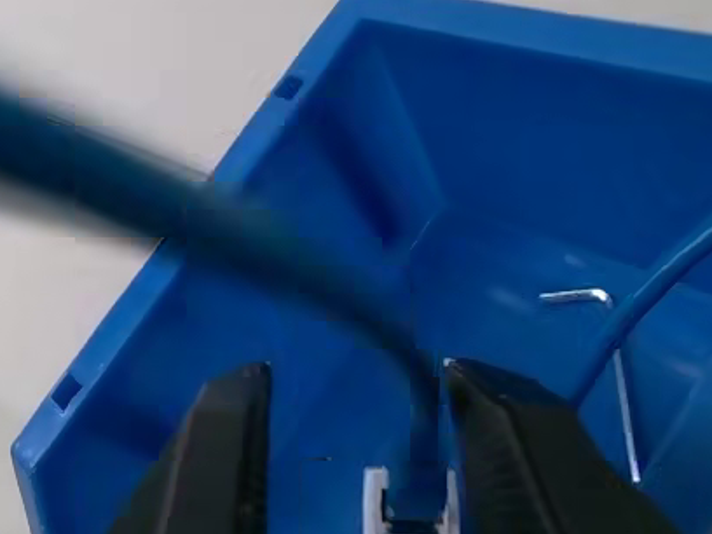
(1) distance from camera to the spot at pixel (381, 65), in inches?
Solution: 7.3in, roughly.
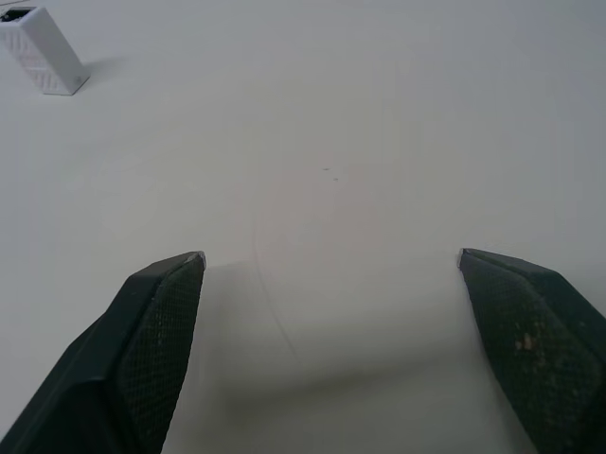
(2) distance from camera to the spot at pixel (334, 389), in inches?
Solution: 3.5in, roughly.
